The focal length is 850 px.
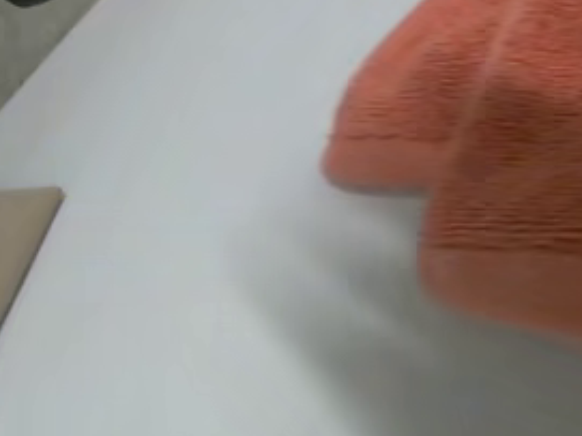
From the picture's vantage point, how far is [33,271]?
16.64 inches

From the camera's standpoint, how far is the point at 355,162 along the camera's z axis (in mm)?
281

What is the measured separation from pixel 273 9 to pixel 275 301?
193mm

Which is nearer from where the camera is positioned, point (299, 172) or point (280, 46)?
point (299, 172)

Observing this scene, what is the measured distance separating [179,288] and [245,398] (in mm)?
74

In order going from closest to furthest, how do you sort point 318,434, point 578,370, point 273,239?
point 578,370 → point 318,434 → point 273,239

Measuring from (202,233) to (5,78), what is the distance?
1.405 feet

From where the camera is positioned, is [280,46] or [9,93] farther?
[9,93]

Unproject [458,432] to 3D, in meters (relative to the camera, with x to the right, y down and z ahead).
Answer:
(0.039, 0.050, 0.197)

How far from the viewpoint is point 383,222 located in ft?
0.855

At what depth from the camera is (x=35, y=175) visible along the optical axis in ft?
1.709

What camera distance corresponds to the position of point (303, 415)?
0.235 meters

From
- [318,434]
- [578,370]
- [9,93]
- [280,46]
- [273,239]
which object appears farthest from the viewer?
[9,93]

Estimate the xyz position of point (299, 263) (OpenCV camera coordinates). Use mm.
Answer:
(3, 15, 278)

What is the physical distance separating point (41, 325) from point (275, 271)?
14.6cm

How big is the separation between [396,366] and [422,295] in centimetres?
2.1

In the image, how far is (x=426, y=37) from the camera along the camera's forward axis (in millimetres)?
278

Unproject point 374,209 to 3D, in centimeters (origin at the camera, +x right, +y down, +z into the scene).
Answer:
(2.7, -0.3, 26.8)

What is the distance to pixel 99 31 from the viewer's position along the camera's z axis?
62.6cm

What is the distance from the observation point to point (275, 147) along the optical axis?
333 millimetres

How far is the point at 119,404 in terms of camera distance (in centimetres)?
30.3

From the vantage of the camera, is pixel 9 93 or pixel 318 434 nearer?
pixel 318 434

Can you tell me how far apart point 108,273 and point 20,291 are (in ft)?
0.252
